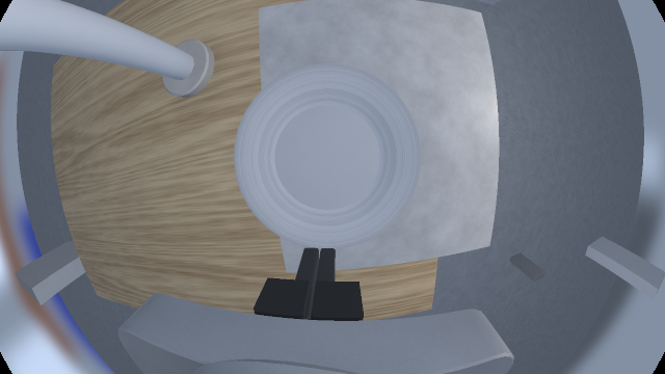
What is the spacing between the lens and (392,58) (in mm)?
277

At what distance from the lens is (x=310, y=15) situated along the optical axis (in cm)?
26.2

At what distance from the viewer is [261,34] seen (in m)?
0.267

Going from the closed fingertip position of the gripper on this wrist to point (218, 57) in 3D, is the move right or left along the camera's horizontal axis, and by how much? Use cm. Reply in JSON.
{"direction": "left", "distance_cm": 15.9}

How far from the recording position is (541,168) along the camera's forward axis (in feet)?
3.454

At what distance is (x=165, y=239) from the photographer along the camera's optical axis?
0.337 m

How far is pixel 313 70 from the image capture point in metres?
0.262

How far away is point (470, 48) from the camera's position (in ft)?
0.882

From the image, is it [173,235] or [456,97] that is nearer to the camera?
[456,97]

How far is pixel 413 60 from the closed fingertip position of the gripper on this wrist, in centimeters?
28.9

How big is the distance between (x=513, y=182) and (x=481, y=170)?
113.0 centimetres

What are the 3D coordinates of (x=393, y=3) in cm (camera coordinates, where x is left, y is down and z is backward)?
(-8.9, -27.0, -25.6)

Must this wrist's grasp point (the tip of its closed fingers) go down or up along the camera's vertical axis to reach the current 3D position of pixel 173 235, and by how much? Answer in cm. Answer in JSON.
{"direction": "down", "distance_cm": 3.5}

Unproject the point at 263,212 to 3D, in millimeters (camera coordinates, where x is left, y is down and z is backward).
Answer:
(94, 35, -304)

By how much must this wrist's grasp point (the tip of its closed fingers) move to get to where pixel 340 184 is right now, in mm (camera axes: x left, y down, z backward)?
(-19, -54, -165)

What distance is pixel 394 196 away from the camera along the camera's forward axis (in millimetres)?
304

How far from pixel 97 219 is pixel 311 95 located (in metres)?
0.556

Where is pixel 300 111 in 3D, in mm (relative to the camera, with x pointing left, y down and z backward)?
(41, -99, -290)

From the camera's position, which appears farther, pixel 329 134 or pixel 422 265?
pixel 422 265

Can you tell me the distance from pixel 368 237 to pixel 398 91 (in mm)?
204

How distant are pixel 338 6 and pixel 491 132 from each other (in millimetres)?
300

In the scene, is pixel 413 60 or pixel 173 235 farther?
pixel 173 235

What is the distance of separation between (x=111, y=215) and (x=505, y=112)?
5.392 feet

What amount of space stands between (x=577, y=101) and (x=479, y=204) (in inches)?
72.48

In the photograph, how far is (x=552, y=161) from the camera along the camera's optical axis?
1041 mm
